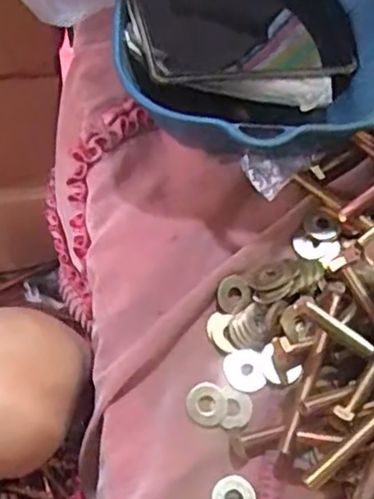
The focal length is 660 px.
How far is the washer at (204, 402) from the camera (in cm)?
40.1
